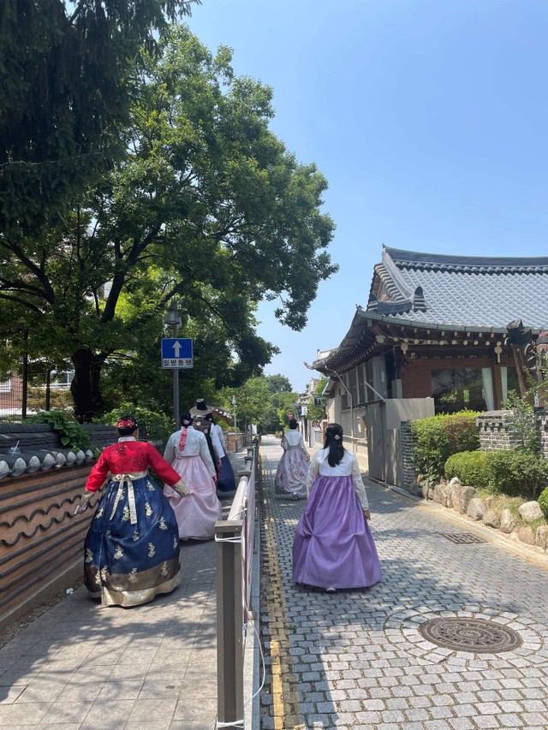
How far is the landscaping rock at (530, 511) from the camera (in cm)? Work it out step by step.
Edge pixels: (519, 516), (540, 508)
Real size ≈ 31.7 cm
Apparent size = √((540 - 519)² + (516 - 508)²) = 22 px
Focal length ≈ 530 px
Distance from the camera = focal length · real size / apparent size = 530 · 31.7 / 22 = 763.7 cm
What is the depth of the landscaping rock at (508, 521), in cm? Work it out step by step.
Edge pixels: (508, 508), (505, 533)
Real size ≈ 37.4 cm
Apparent size = √((508 - 505)² + (533 - 508)²) = 25 px
Distance from the camera = focal length · real size / apparent size = 530 · 37.4 / 25 = 792.9 cm
